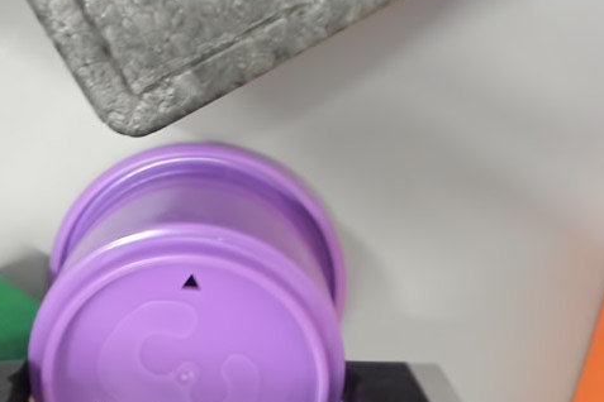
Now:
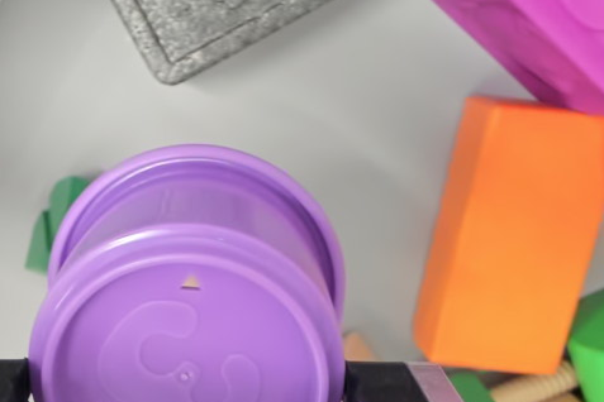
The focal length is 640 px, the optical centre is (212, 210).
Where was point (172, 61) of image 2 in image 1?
[137, 91]
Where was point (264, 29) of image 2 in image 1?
[316, 28]
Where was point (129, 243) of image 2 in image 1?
moved
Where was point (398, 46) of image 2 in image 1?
[538, 56]
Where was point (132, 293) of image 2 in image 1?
moved
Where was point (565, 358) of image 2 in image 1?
out of view
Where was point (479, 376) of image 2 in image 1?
out of view
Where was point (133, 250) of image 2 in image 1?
moved
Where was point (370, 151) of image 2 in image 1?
[481, 232]
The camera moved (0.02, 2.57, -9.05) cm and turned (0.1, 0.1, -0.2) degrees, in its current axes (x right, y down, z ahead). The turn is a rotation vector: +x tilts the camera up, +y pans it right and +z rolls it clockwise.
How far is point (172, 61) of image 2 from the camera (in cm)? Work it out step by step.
Same point in image 1: (137, 91)
Lens distortion: small
Without the rotation = (137, 91) rotated by (-0.1, -0.1, 0.2) degrees = (136, 92)
Disparity in x = 136 - 172 = -36 px
Pixels from centre = 136 - 212 = -76 px
Depth = (focal length * move right - pixels from centre * move ahead) / disparity = (640 * 0.02 - (-76) * (-9.05)) / (-36) = (12.8 - 687.8) / (-36) = -675 / (-36) = 18.8 cm
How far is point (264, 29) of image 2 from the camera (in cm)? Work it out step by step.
Same point in image 1: (316, 28)
Lens distortion: small
Without the rotation = (316, 28) rotated by (-0.1, -0.1, 0.2) degrees = (315, 30)
Disparity in x = 315 - 264 = 51 px
Pixels from centre = 315 - 212 = 103 px
Depth = (focal length * move right - pixels from centre * move ahead) / disparity = (640 * 0.02 - 103 * (-9.05)) / 51 = (12.8 - (-932.15)) / 51 = 944.95 / 51 = 18.5 cm
